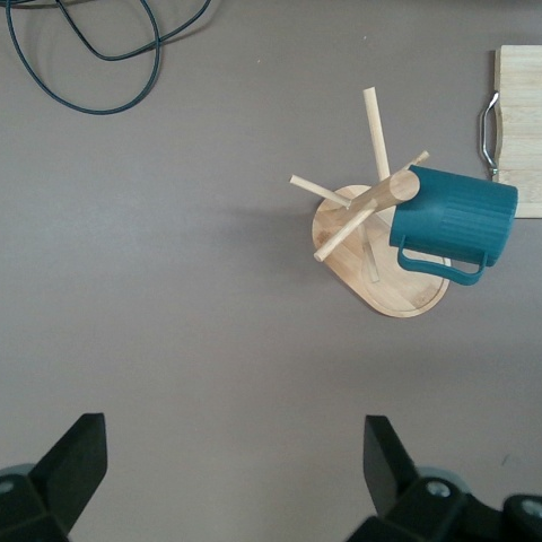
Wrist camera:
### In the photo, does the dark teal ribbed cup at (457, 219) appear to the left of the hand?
nope

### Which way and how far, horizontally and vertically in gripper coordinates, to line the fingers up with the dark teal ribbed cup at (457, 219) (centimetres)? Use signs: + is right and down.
18.0, -9.2

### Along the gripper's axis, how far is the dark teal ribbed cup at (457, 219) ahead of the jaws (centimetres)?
22.4

